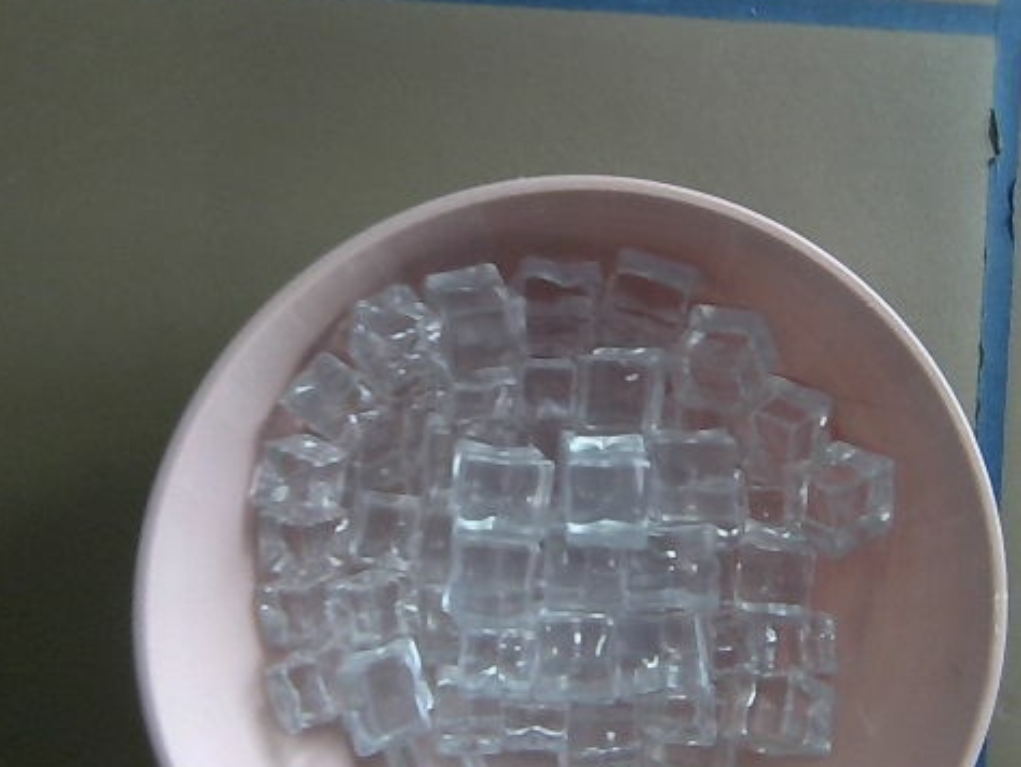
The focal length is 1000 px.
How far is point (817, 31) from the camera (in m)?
0.328
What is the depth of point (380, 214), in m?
0.319
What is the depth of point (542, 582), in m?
0.268
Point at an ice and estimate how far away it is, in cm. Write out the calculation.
Location: (383, 688)
Endpoints: (369, 649), (398, 742)
Apparent size = sqrt((398 - 369)^2 + (742 - 649)^2) = 97 px
Actual size: about 2.7 cm
Distance = focal length * actual size / apparent size = 1000 * 2.7 / 97 = 27.8 cm
